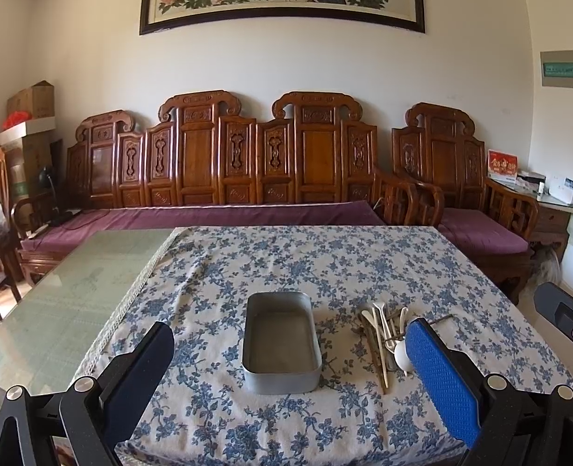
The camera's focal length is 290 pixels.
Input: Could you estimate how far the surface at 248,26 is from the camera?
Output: The photo places the surface at 248,26 at a depth of 1.374 meters.
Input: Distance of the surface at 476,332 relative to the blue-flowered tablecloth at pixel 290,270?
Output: The 3D distance between the blue-flowered tablecloth at pixel 290,270 and the surface at 476,332 comes to 0.482 meters.
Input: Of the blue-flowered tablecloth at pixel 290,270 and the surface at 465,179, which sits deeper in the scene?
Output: Seen from the camera, of the blue-flowered tablecloth at pixel 290,270 and the surface at 465,179 the further one is the surface at 465,179.
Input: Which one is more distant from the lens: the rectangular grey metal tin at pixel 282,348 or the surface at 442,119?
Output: Between the rectangular grey metal tin at pixel 282,348 and the surface at 442,119, the more distant from the lens is the surface at 442,119.
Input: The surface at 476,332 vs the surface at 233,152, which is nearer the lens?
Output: Between the surface at 476,332 and the surface at 233,152, the one more in the foreground is the surface at 476,332.
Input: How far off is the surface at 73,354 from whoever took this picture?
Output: Measured from the camera, the surface at 73,354 is 0.421 meters away.
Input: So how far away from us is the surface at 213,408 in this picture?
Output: The surface at 213,408 has a depth from the camera of 0.363 meters.
